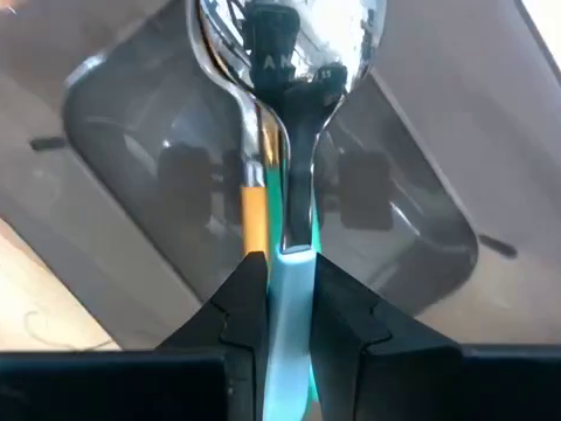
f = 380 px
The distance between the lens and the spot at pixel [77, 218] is 17.0 cm.
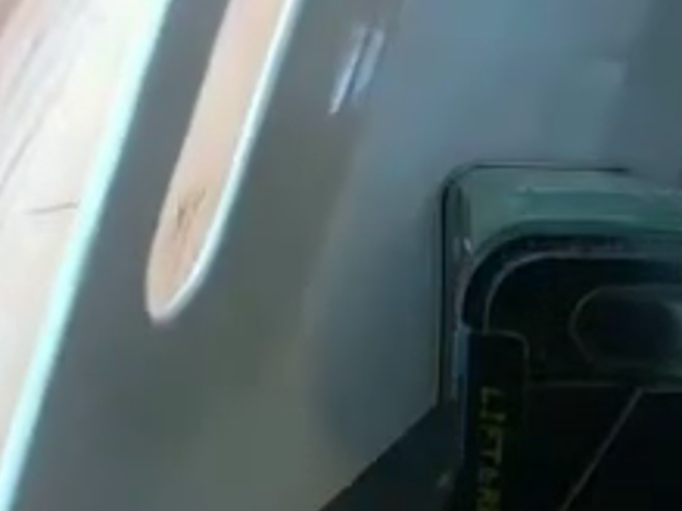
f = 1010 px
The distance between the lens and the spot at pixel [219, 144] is 15.1 cm.
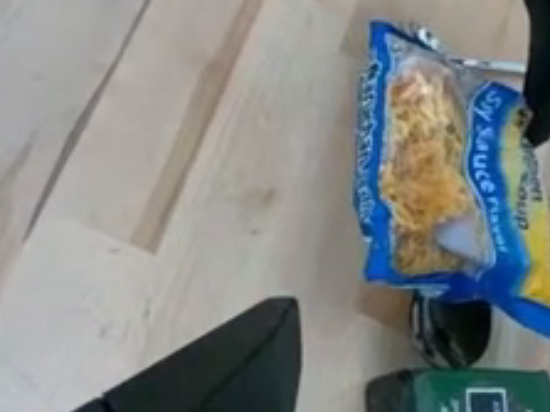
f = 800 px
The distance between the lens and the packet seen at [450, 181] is 33.5 cm.
